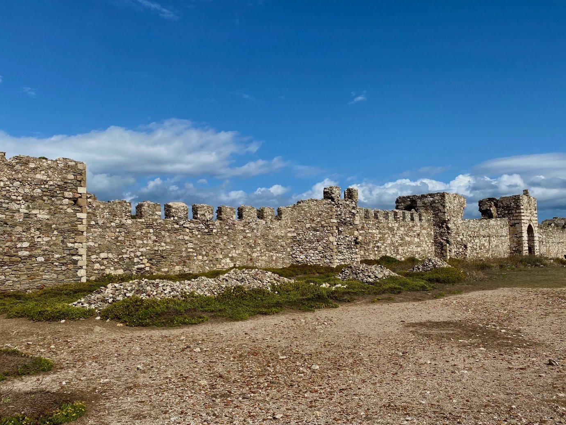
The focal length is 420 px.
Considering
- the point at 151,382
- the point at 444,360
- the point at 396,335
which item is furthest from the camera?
the point at 396,335

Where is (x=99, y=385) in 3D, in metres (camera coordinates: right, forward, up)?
(-3.28, 7.37, -3.10)

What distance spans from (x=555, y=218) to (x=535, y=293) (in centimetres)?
4155

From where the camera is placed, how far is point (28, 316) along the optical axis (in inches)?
499

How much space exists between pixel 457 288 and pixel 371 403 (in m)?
15.8

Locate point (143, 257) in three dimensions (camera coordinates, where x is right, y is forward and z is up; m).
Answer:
(-7.10, 21.13, -2.31)

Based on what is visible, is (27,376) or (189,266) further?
(189,266)

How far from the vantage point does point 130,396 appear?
688 cm

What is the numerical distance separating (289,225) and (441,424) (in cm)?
2242

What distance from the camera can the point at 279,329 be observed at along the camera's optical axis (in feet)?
39.4

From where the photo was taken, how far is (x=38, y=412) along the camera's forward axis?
6.12 metres

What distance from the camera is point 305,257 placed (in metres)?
28.2

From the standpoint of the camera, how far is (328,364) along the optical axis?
8.75 meters

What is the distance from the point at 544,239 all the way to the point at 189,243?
130 feet

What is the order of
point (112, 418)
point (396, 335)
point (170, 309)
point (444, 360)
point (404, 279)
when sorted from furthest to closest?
point (404, 279) > point (170, 309) > point (396, 335) > point (444, 360) > point (112, 418)

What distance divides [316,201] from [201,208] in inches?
341

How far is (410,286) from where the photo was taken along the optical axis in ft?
66.3

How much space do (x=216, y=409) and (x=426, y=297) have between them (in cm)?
1387

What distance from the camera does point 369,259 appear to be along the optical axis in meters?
30.7

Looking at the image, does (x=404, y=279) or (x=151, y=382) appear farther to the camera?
(x=404, y=279)

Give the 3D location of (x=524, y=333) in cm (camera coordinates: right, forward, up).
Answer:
(648, 1136, -325)

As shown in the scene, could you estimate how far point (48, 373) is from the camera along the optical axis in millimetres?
7920

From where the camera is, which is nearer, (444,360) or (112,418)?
(112,418)
